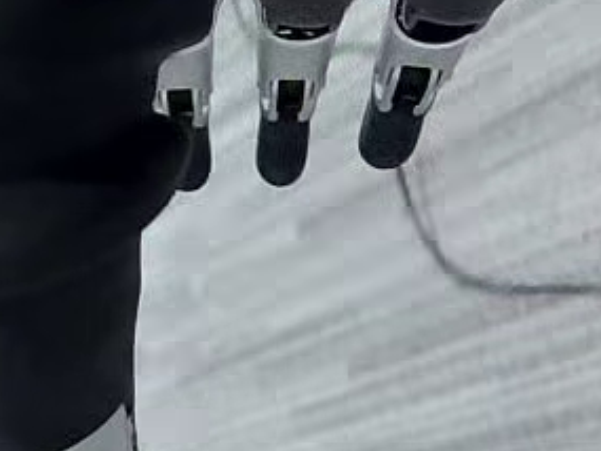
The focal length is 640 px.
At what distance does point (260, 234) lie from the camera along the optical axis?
86.2 cm

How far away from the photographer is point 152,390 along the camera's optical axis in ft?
2.821

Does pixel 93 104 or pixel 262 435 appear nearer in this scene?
pixel 93 104

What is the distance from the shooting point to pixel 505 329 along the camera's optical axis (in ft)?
2.180

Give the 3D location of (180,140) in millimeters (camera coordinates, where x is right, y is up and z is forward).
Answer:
(-13, 9, 70)

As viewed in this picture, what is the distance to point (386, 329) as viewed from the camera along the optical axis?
0.724 meters

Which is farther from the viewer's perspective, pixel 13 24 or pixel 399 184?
pixel 399 184

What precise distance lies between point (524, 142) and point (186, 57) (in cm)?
64.2

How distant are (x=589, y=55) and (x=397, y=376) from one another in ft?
1.246

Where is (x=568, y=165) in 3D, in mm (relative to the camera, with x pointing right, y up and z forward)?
(261, 56, 700)

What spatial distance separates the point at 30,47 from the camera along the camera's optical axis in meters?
0.047

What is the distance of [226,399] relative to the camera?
79.2 centimetres

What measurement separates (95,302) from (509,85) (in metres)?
0.760

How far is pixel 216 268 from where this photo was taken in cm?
88.2

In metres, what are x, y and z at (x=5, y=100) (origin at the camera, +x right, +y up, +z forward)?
(-0.023, 0.010, 0.047)

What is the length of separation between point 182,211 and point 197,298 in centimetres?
14.9

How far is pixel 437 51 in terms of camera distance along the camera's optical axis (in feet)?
0.495

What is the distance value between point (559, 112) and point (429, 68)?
0.614 m

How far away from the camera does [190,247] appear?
3.029 ft

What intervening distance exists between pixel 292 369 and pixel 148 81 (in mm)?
727

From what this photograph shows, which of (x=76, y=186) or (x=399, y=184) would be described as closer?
(x=76, y=186)
